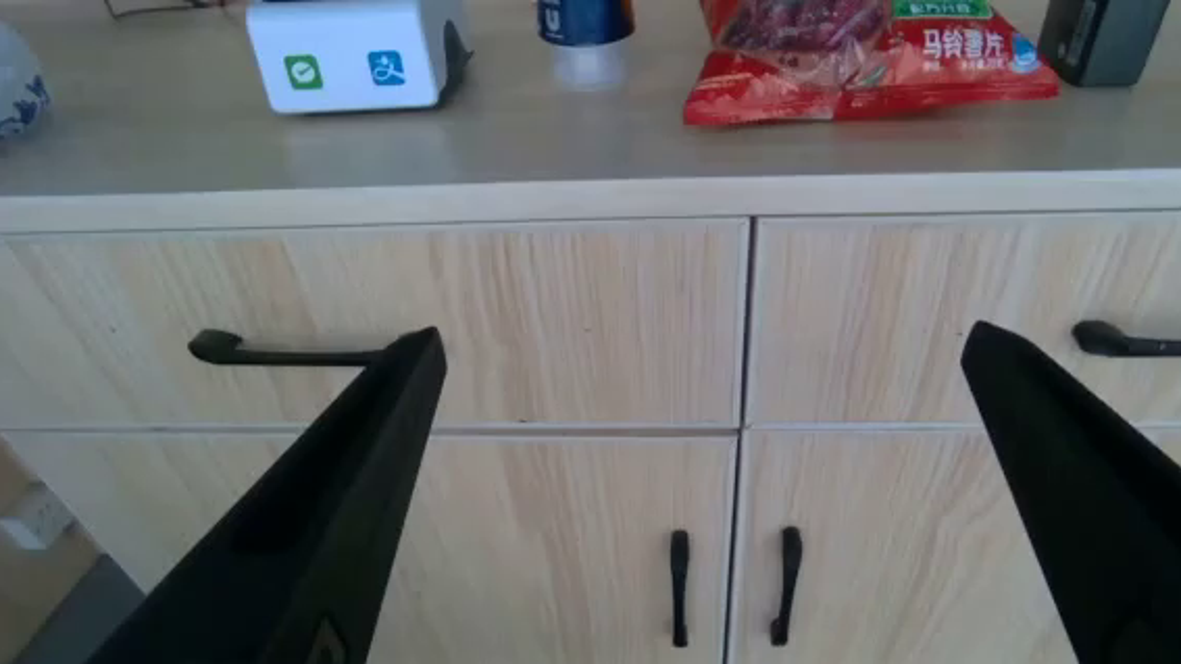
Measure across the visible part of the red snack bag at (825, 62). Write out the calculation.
Actual size ~ 14.8 cm
Edge pixels: (707, 62), (1042, 62)
Apparent size = 1042 - 707 = 335 px
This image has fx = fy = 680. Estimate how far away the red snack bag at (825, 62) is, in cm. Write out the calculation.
Depth = focal length * actual size / apparent size = 680 * 14.8 / 335 = 30.0 cm
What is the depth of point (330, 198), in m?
0.298
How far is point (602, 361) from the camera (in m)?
0.358
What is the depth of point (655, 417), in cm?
38.7
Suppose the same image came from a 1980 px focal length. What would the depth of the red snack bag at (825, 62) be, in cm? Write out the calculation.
Depth = focal length * actual size / apparent size = 1980 * 14.8 / 335 = 87.5 cm
